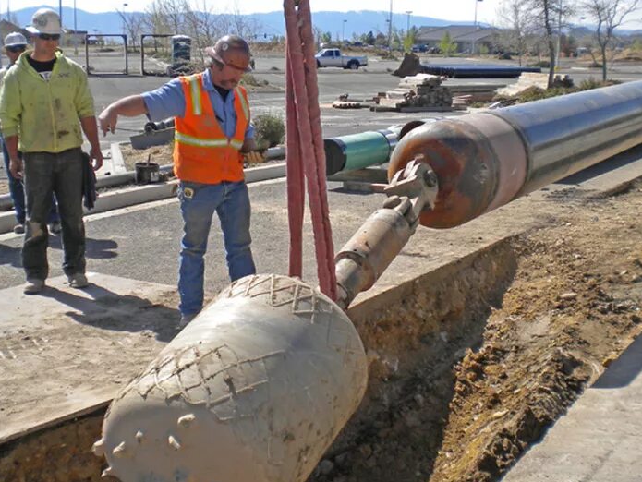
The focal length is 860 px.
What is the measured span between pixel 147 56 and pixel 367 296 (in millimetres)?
46341

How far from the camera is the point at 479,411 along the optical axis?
506 cm

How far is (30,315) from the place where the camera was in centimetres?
515

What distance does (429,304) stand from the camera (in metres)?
6.13

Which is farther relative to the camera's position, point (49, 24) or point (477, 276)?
point (477, 276)

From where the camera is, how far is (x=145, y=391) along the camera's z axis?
2.42 m

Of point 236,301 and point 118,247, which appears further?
point 118,247

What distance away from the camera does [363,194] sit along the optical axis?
9762mm

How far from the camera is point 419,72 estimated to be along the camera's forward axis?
113 feet

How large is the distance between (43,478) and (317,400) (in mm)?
1759

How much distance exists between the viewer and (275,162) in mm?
11937

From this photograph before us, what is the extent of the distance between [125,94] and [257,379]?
77.9 feet

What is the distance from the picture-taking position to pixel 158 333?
484 centimetres

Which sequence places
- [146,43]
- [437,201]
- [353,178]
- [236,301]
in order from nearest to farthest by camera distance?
[236,301]
[437,201]
[353,178]
[146,43]

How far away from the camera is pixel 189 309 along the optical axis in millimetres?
4892

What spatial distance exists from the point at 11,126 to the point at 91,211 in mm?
3569

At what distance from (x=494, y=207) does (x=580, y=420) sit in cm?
120

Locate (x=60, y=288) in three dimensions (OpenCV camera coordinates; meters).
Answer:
(-1.73, 0.32, 5.72)

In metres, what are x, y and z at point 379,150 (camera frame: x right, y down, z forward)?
(0.67, -1.05, 9.84)

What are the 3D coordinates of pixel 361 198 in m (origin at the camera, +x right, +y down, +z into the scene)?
(0.45, -0.48, 9.54)

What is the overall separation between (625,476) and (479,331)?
2658mm

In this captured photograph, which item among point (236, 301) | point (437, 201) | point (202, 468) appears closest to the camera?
point (202, 468)

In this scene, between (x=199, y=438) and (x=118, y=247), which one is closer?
(x=199, y=438)
